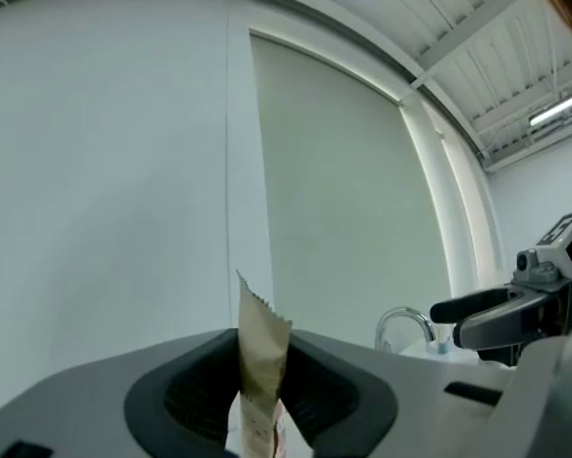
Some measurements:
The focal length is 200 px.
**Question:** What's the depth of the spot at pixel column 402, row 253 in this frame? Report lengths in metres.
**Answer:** Its depth is about 1.026 metres.

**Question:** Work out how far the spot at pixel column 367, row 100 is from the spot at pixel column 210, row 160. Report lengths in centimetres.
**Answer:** roughly 154.7 centimetres

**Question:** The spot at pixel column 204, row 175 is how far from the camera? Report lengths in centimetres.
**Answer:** 42.3 centimetres from the camera.

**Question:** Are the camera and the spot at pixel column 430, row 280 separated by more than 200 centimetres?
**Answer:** No

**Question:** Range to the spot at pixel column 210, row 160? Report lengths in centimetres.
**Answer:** Estimated at 44.1 centimetres.

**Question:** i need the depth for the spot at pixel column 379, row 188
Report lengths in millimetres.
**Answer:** I'd estimate 1075 millimetres.

